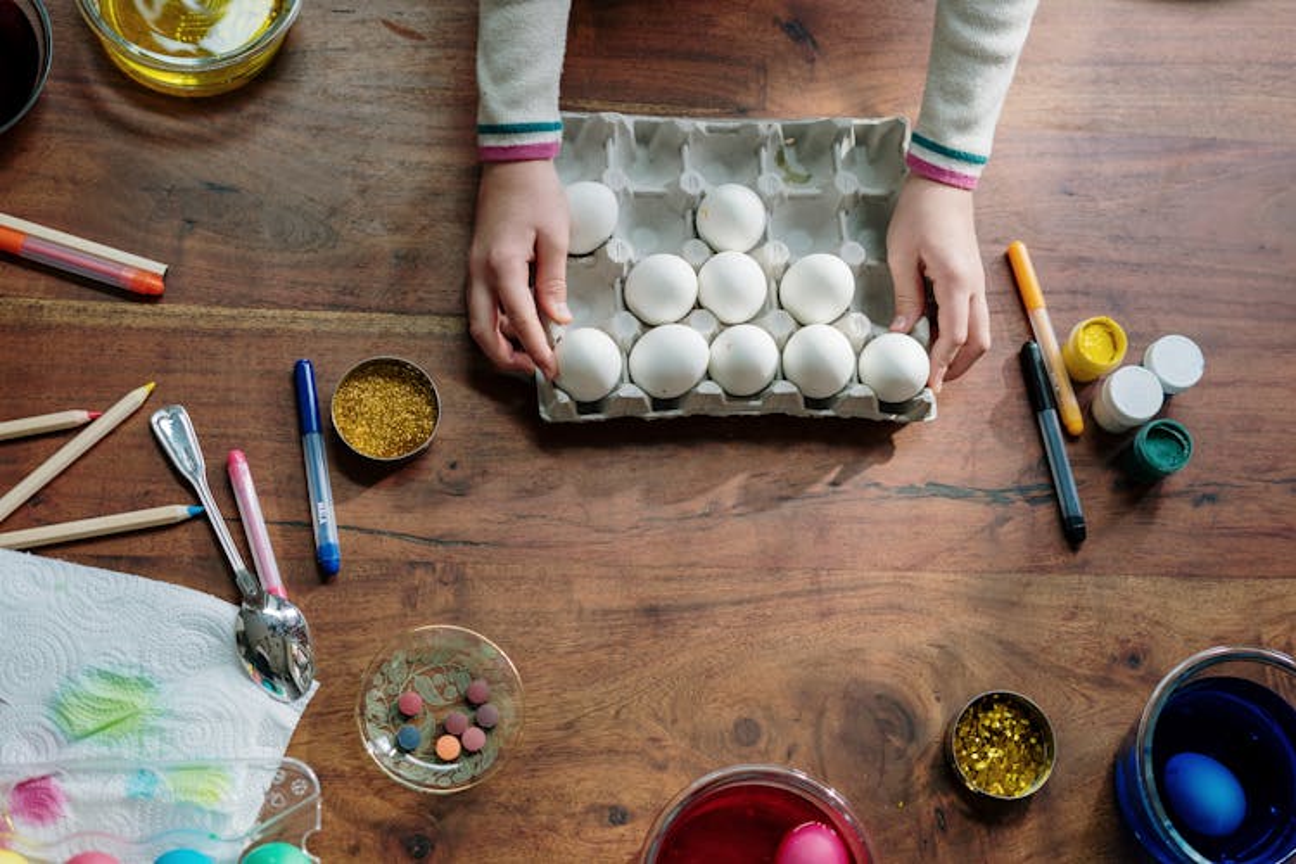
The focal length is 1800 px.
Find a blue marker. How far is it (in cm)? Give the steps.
Location: (317, 470)
Edges: (301, 360), (330, 574)
Apparent size = √((330 − 301)² + (574 − 360)²) = 216 px
Physical size ≈ 13.5 cm
Depth = focal length × physical size ÷ apparent size = 1800 × 13.5 ÷ 216 = 112.5 cm
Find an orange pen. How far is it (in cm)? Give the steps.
Location: (1046, 337)
Edges: (1013, 241), (1079, 434)
Apparent size = √((1079 − 1013)² + (434 − 241)²) = 204 px
Physical size ≈ 13.6 cm
Depth = focal length × physical size ÷ apparent size = 1800 × 13.6 ÷ 204 = 120.0 cm
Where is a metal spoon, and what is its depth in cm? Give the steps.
Location: (260, 609)
Edges: (163, 408), (298, 695)
Apparent size = √((298 − 163)² + (695 − 408)²) = 317 px
Physical size ≈ 19.2 cm
Depth = focal length × physical size ÷ apparent size = 1800 × 19.2 ÷ 317 = 109.0 cm
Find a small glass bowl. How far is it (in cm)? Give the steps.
Location: (439, 695)
Edges: (405, 785), (467, 629)
Apparent size = √((467 − 405)² + (785 − 629)²) = 168 px
Physical size ≈ 10.3 cm
Depth = focal length × physical size ÷ apparent size = 1800 × 10.3 ÷ 168 = 110.4 cm
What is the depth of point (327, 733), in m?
1.089
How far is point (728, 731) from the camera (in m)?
1.115
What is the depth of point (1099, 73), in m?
1.253
